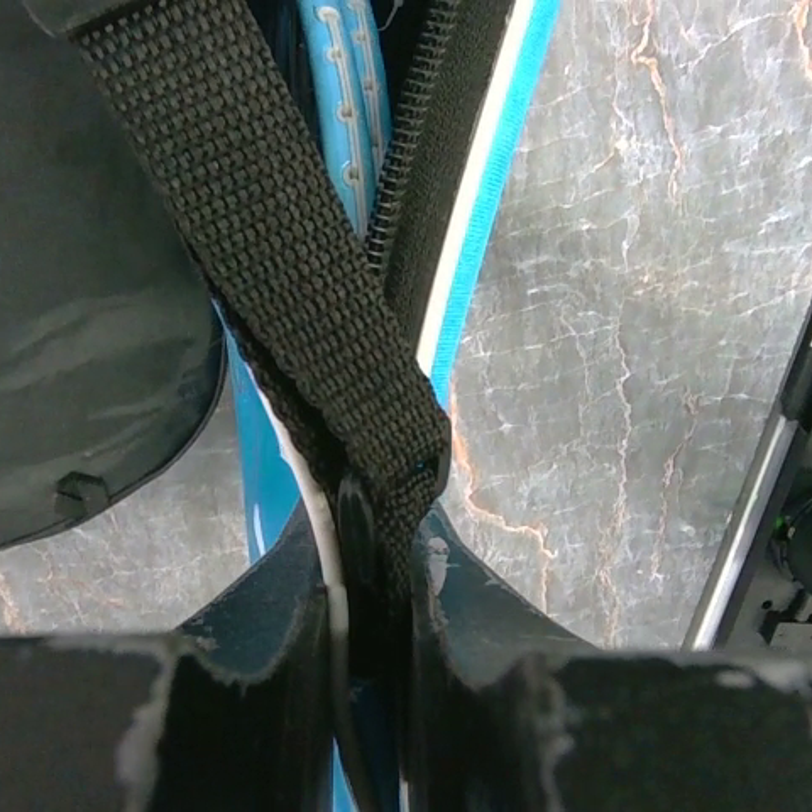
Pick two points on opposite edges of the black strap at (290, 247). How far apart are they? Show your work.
Physical span ≈ 1.8 cm
Endpoints: (213, 295), (344, 216)
Apparent span = √((344 − 213)² + (295 − 216)²) = 153 px
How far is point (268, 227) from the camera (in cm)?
8.4
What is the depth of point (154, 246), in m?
0.289
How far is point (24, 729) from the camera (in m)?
0.031
